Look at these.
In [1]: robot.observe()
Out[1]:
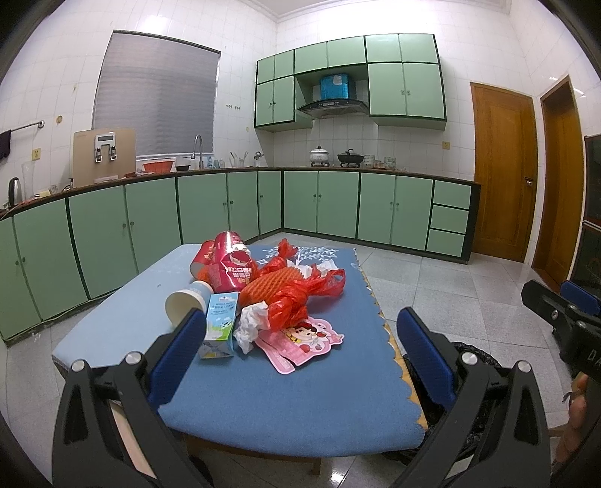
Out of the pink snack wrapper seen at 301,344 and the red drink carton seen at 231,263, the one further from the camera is the red drink carton.
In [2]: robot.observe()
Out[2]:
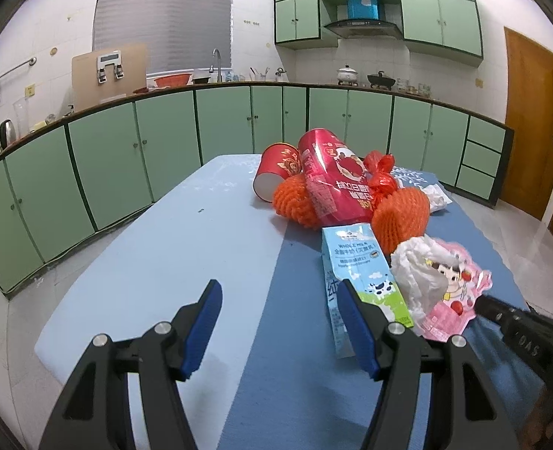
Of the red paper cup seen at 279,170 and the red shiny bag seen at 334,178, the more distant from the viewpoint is the red paper cup.
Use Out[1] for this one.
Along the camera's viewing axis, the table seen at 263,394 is 218mm out.
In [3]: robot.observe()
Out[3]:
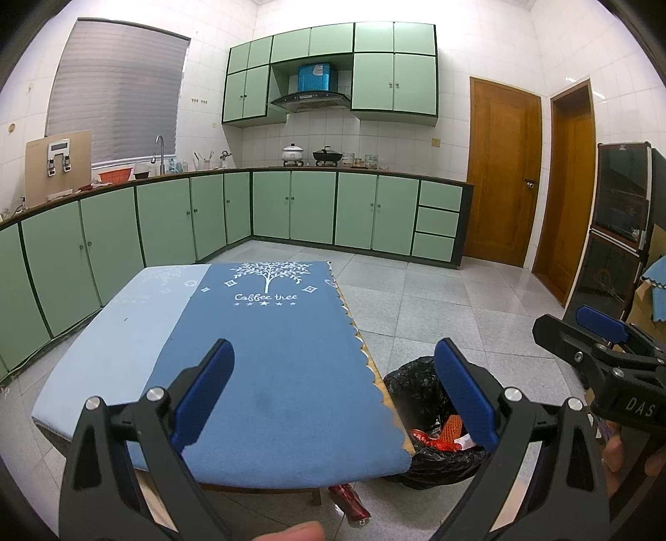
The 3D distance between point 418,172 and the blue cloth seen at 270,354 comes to 2589mm.
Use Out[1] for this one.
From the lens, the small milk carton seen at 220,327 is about 288mm away.
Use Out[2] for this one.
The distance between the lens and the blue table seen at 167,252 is 249mm.
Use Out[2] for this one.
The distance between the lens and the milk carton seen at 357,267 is 175mm.
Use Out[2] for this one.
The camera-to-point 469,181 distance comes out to 1488mm.
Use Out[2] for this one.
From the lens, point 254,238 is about 268mm away.
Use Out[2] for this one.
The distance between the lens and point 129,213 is 1272mm.
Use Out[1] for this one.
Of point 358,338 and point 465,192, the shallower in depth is point 358,338.
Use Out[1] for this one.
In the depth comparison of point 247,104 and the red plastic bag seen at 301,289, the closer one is the red plastic bag seen at 301,289.
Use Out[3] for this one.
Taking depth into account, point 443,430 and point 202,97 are 3284mm apart.
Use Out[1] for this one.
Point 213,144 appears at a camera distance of 2314mm.
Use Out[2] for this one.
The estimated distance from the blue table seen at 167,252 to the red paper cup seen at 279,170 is 183mm.
